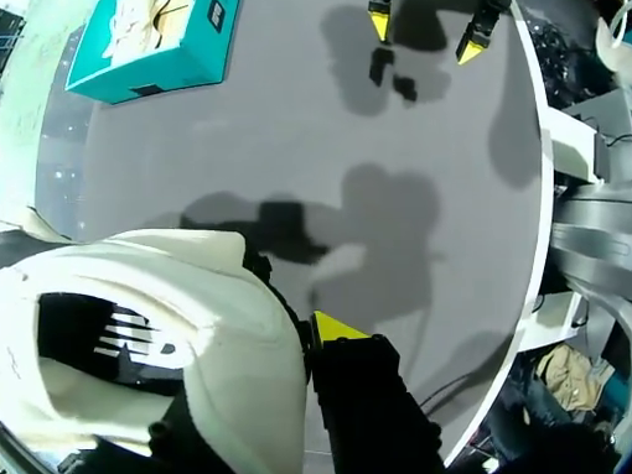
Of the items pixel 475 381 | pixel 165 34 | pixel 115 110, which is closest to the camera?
pixel 165 34

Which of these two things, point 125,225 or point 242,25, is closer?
point 242,25

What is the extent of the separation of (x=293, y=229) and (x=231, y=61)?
315 millimetres

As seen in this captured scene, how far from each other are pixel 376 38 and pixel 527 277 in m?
0.525

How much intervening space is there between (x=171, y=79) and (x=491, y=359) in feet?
2.667

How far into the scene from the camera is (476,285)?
398 millimetres

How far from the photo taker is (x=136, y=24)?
0.280 m

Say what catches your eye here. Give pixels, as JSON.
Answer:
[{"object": "shoe", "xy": [141, 355]}]

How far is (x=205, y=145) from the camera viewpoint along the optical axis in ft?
1.286

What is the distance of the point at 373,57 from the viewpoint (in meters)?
0.349

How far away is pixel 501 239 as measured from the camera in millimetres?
383

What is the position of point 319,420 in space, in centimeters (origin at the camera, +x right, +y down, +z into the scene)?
(1.1, 39.5, 46.4)

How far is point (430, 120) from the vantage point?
36.1 centimetres

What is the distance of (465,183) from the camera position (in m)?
0.373

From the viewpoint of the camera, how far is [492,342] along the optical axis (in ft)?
1.359

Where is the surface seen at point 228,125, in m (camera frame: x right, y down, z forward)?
(-0.142, -0.181, 0.384)

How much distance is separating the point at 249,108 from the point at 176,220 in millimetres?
232

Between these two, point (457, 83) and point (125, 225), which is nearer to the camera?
point (457, 83)
